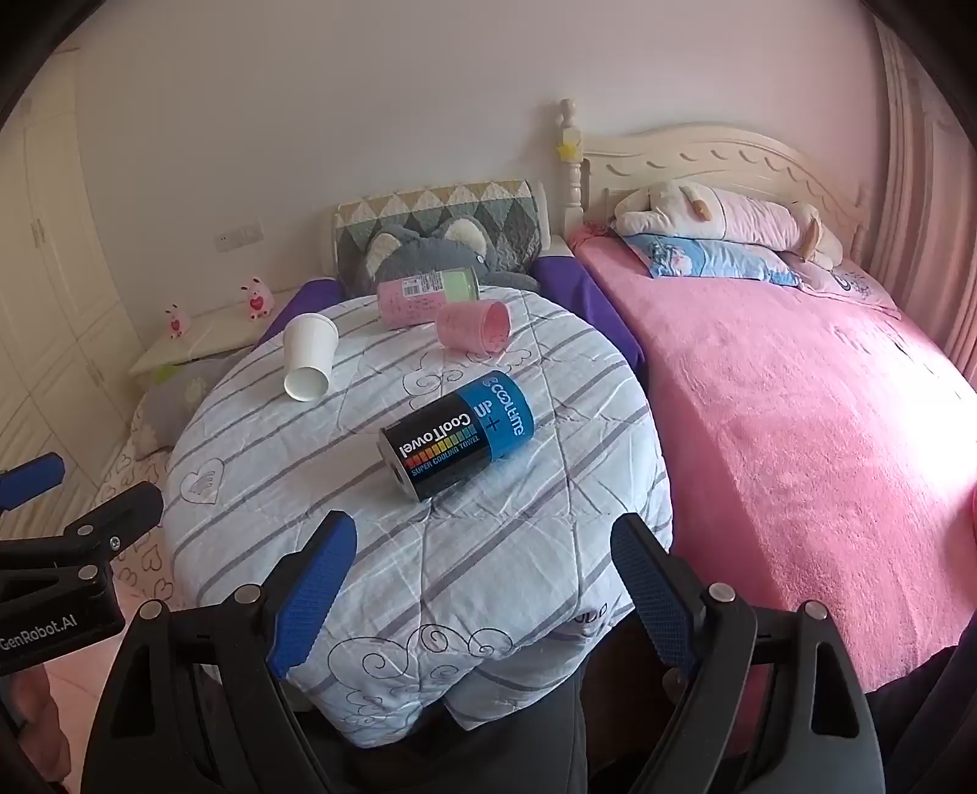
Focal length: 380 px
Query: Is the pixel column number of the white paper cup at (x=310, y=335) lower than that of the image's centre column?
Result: Yes.
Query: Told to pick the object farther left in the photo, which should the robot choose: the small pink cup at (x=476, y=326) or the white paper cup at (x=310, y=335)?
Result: The white paper cup.
